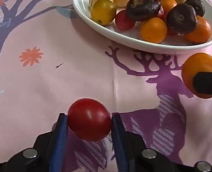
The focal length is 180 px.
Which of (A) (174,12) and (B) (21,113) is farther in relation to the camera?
(A) (174,12)

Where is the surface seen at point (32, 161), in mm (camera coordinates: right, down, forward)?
(-32, 34, 72)

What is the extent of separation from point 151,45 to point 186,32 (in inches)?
2.38

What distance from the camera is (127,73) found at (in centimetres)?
22.0

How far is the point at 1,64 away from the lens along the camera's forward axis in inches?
8.51

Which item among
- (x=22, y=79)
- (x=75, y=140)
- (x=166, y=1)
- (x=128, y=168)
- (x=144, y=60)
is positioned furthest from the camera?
(x=166, y=1)

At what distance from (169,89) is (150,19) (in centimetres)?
9.2

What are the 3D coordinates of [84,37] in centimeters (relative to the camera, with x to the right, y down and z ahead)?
(-3.0, -6.8, 25.2)

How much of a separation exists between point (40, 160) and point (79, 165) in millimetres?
87

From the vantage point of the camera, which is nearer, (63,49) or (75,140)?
(75,140)

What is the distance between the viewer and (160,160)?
3.05 inches

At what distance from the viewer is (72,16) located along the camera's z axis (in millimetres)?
281

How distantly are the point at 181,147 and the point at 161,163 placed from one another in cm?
11.3

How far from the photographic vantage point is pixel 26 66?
0.709 feet

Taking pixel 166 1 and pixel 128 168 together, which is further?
pixel 166 1

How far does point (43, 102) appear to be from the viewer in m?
0.189

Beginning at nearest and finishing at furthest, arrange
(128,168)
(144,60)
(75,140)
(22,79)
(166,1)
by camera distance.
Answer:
(128,168), (75,140), (22,79), (144,60), (166,1)

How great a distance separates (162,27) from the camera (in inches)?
8.73

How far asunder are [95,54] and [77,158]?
5.20 inches

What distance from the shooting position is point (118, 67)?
0.734 feet

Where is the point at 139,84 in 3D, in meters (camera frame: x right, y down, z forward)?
(0.039, -0.002, 0.211)

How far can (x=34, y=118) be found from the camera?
0.178 meters

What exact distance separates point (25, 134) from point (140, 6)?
0.199m
